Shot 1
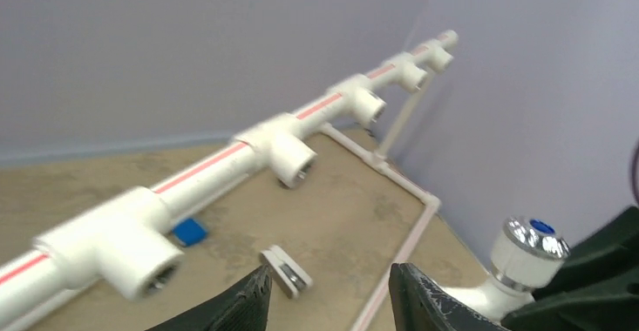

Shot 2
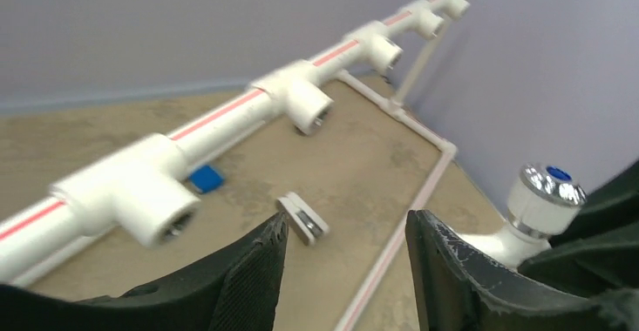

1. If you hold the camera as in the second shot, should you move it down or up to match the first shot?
up
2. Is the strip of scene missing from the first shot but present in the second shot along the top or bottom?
bottom
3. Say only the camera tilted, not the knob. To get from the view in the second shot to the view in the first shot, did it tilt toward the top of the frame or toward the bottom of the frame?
toward the top of the frame
